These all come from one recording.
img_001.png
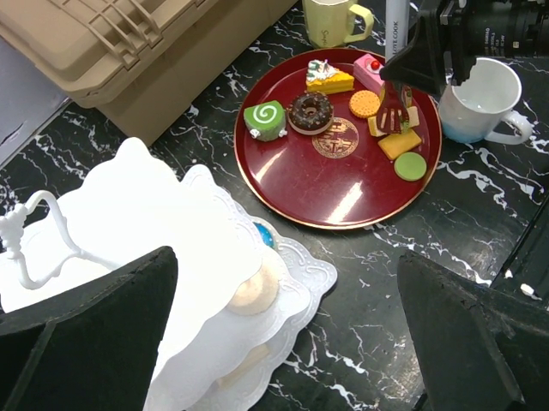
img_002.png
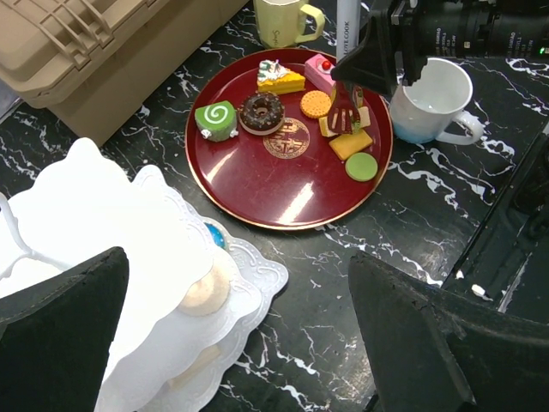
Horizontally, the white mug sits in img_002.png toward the right.
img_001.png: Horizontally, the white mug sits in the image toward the right.
